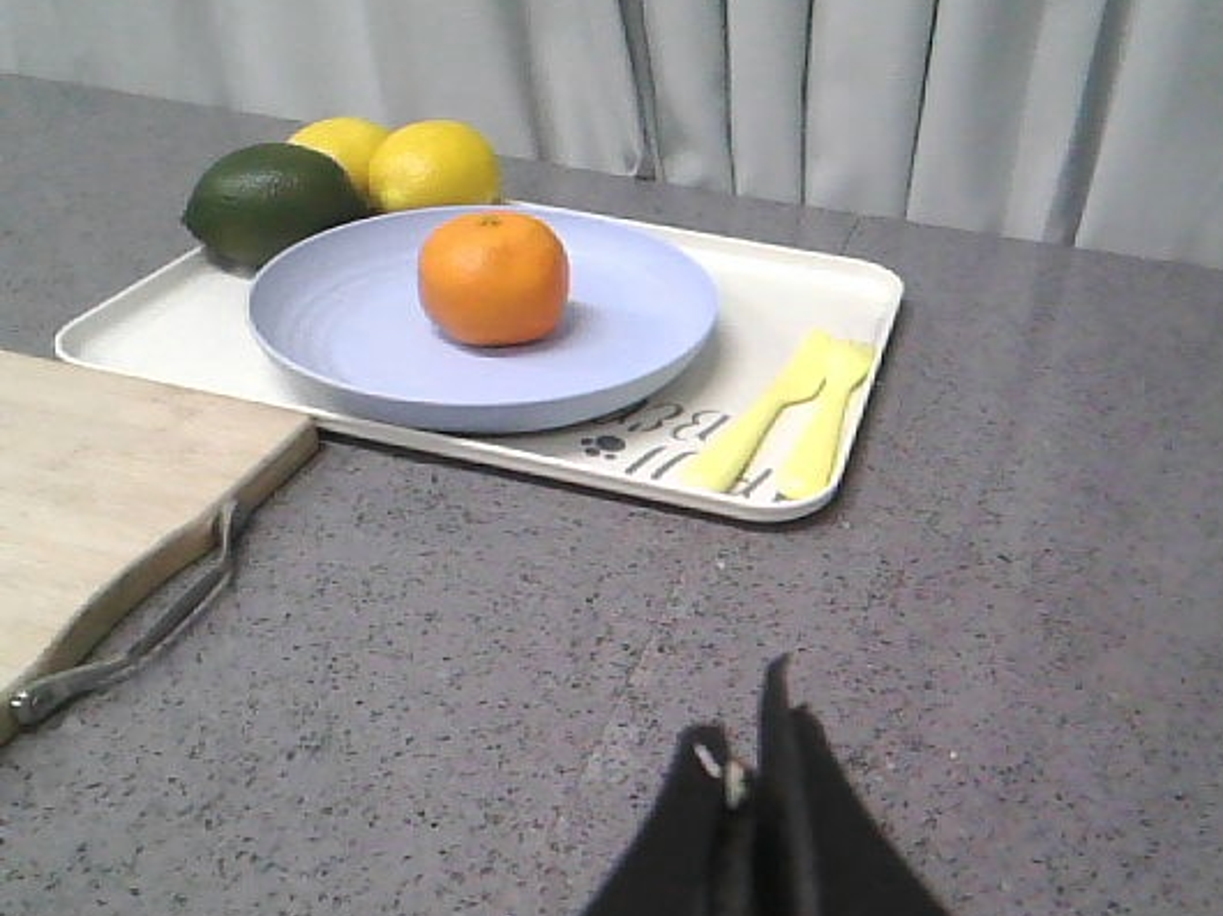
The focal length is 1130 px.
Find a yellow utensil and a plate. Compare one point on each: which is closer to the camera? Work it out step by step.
Yellow utensil: at (716, 467), depth ~ 49.1 cm
Plate: at (335, 314), depth ~ 58.3 cm
Depths: 49.1 < 58.3
Answer: yellow utensil
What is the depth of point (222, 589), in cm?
41.5
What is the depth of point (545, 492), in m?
0.478
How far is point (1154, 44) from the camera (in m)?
0.662
